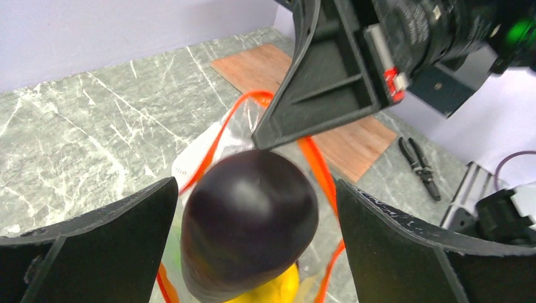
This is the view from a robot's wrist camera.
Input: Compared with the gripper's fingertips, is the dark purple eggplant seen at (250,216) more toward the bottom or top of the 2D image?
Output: Bottom.
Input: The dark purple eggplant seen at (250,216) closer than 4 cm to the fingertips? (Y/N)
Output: Y.
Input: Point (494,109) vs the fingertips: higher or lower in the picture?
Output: Higher.
